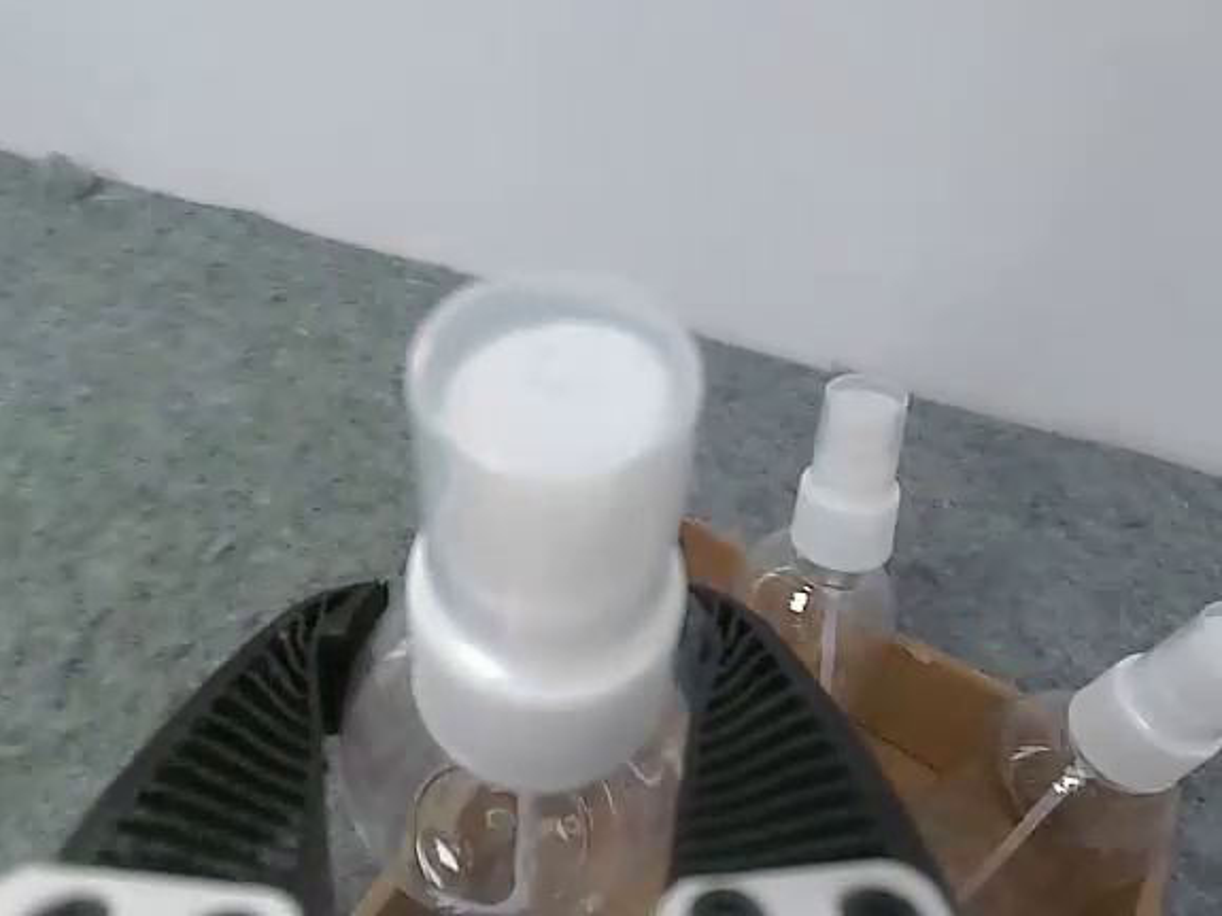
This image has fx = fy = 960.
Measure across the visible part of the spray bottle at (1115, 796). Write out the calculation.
Physical size: about 5.1 cm
Opposite edges: (1058, 692), (1150, 860)
Size in pixels = sqrt((1150 - 1058)^2 + (860 - 692)^2) = 192 px
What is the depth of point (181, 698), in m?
0.31
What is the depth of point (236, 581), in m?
0.34
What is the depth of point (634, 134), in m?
0.42
